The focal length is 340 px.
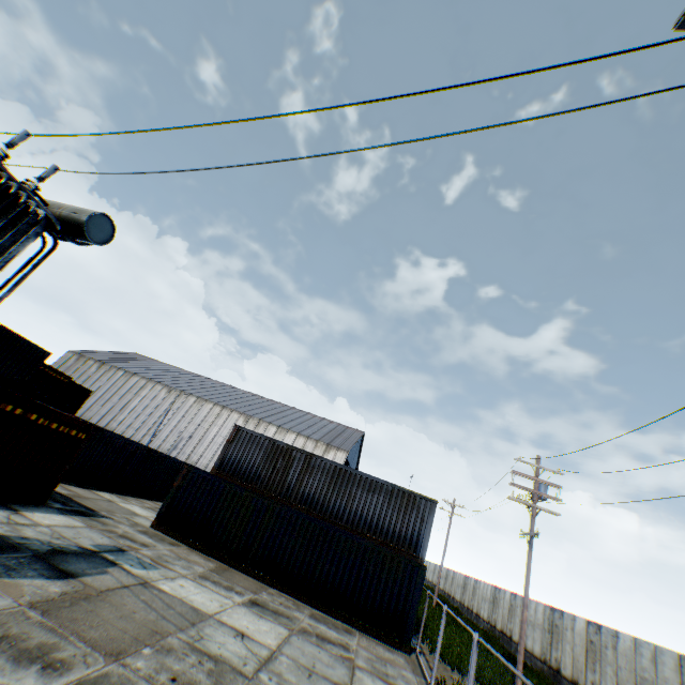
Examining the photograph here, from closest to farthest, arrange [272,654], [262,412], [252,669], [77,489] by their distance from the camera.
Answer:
1. [252,669]
2. [272,654]
3. [77,489]
4. [262,412]

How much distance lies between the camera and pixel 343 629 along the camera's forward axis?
12609 millimetres

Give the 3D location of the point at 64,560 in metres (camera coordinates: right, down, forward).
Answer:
(-6.97, 5.47, 8.59)

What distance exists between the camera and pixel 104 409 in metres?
48.0

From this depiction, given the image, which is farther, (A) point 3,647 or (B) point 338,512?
(B) point 338,512

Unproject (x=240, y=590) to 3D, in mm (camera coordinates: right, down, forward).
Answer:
(-3630, 8800, 12164)

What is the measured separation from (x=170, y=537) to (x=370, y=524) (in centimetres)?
946

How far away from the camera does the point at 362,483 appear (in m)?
18.5

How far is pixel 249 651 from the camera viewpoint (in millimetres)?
7918

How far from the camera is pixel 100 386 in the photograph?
5034 centimetres

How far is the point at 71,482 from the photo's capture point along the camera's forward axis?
60.6 ft

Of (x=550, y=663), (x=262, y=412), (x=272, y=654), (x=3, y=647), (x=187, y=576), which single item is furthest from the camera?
(x=262, y=412)

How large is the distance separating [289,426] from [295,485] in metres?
29.5

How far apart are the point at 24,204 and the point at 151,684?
28.5ft

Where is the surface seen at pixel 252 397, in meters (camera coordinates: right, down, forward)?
(-15.34, 9.35, 58.09)

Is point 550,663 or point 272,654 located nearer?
point 272,654

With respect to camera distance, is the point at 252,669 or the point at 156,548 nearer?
the point at 252,669

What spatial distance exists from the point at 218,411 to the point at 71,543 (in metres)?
39.3

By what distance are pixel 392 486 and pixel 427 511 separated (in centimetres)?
209

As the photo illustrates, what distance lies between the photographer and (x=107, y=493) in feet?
64.2

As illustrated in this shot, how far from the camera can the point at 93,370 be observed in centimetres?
5244

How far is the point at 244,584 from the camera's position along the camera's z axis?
42.8 ft

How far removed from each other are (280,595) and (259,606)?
2.75 meters
